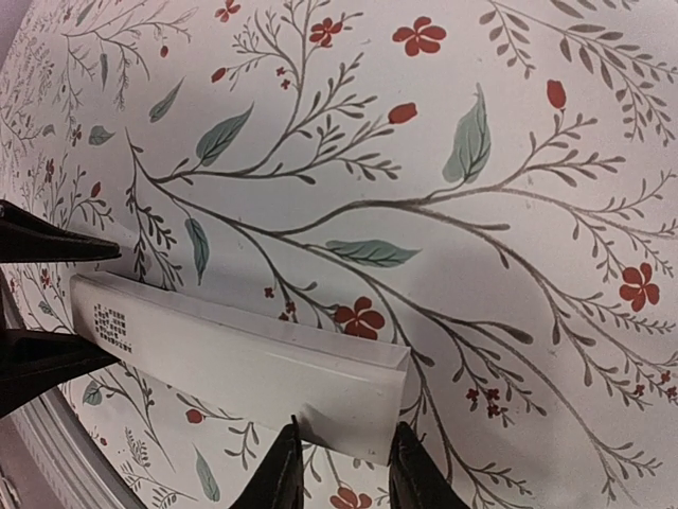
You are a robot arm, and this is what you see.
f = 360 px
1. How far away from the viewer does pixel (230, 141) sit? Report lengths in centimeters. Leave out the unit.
13.2
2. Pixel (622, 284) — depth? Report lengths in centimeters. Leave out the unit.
8.2
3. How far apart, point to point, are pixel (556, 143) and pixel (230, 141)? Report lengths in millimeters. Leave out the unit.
115
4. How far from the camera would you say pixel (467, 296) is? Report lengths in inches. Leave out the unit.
3.9
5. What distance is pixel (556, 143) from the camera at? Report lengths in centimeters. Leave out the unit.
9.0
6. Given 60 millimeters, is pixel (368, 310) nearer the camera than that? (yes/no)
no
